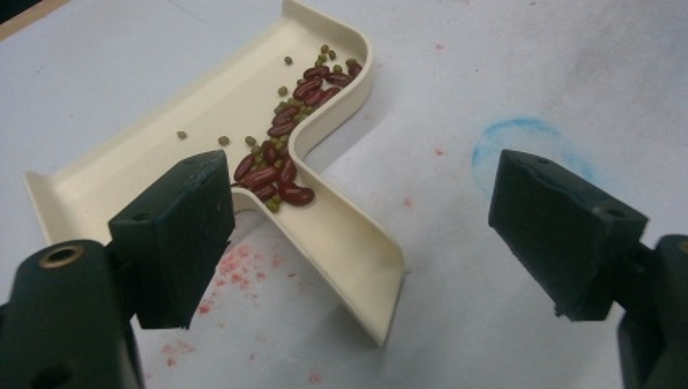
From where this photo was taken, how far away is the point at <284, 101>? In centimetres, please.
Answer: 18.8 cm.
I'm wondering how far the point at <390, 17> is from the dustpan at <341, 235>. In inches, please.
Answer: 5.7 in.
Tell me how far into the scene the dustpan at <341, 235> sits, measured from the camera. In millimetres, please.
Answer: 146 mm.
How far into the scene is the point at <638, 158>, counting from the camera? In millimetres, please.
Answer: 139 mm.
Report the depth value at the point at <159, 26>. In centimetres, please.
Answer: 26.0 cm.
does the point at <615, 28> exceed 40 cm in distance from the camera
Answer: No.
